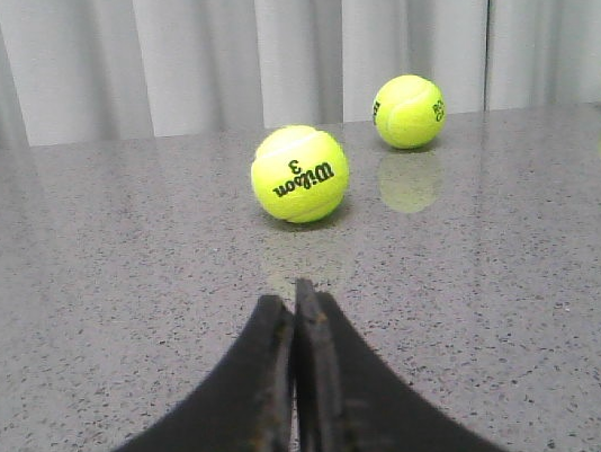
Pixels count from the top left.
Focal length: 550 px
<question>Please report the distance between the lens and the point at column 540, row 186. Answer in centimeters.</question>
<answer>Around 42.2 centimeters.</answer>
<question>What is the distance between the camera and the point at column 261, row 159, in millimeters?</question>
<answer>Roughly 386 millimeters.</answer>
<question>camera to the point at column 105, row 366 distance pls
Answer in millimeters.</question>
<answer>Close to 271 millimeters.</answer>
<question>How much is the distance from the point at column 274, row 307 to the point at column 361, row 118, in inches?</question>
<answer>Straight line: 22.5 inches.</answer>
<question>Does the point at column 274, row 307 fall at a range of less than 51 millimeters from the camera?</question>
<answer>no</answer>
